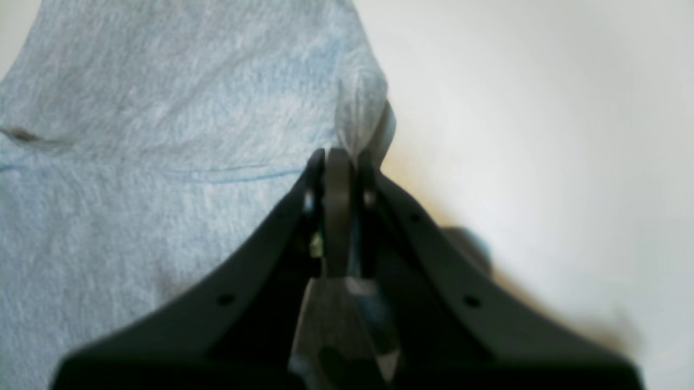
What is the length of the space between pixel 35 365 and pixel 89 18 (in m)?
0.182

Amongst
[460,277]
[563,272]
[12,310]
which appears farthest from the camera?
[12,310]

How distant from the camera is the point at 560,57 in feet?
0.341

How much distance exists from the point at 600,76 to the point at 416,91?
62 mm

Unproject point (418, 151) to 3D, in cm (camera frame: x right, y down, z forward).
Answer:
(2.7, -1.7, 11.2)

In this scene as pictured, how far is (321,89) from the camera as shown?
0.391ft

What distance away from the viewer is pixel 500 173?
10.6cm

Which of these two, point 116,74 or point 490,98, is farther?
point 116,74

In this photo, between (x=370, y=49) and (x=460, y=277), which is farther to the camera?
(x=370, y=49)

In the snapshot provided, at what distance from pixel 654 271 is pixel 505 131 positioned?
64 mm

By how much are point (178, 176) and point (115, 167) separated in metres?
0.033

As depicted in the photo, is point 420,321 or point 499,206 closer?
point 420,321

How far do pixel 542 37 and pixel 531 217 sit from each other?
65 millimetres

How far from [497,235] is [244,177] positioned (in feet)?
0.321

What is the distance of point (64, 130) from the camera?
0.513 ft

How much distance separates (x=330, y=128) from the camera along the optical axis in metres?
0.116

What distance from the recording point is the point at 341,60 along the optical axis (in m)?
0.118

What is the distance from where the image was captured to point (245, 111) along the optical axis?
126mm

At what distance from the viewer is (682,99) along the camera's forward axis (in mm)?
95

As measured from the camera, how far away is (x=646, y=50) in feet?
0.322

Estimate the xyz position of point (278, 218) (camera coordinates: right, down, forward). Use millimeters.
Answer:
(-20, 6, 84)

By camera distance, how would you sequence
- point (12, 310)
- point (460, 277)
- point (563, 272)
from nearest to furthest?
point (460, 277)
point (563, 272)
point (12, 310)

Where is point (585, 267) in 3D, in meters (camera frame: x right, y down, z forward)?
(0.078, 0.024, 0.097)
